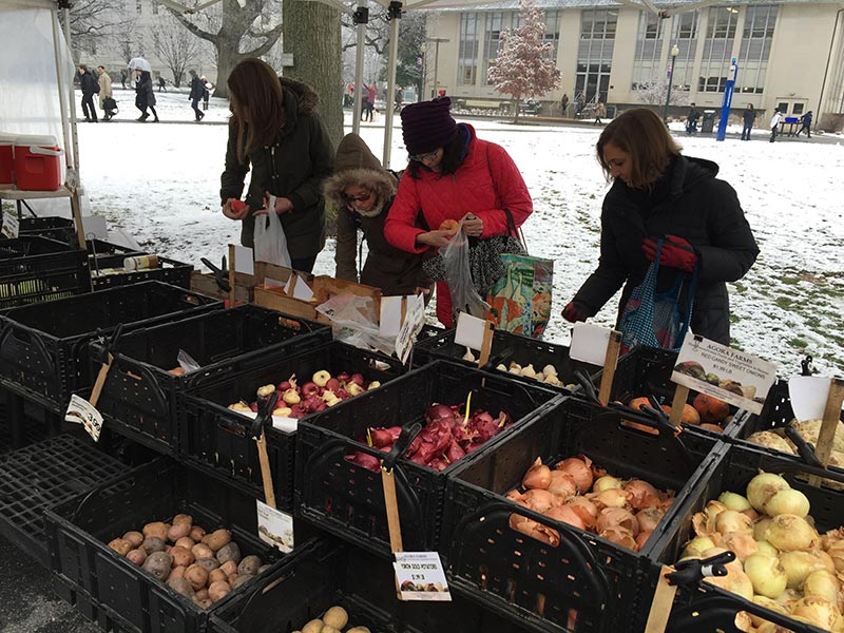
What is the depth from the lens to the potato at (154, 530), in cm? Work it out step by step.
Edge pixels: (142, 531), (169, 531)
Physical size parallel to the image plane: about 9.3 cm
Apparent size = 169 - 142 = 27 px
Focal length: about 680 px
Depth = focal length * physical size / apparent size = 680 * 9.3 / 27 = 234.2 cm
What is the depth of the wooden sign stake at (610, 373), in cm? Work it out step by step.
Edge pixels: (617, 331), (602, 406)
Physical size parallel to the image plane: about 21.6 cm
Apparent size = sqrt((617 - 602)^2 + (406 - 331)^2) = 76 px
Depth = focal length * physical size / apparent size = 680 * 21.6 / 76 = 193.3 cm
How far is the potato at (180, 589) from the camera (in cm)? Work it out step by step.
Edge pixels: (169, 578), (193, 597)
Physical size parallel to the image plane: about 9.4 cm
Apparent size = sqrt((193 - 169)^2 + (597 - 578)^2) = 31 px
Depth = focal length * physical size / apparent size = 680 * 9.4 / 31 = 206.2 cm
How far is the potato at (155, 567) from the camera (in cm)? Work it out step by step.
Edge pixels: (147, 557), (171, 571)
Physical size parallel to the image plane: about 8.9 cm
Apparent size = sqrt((171 - 147)^2 + (571 - 557)^2) = 28 px
Depth = focal length * physical size / apparent size = 680 * 8.9 / 28 = 216.1 cm
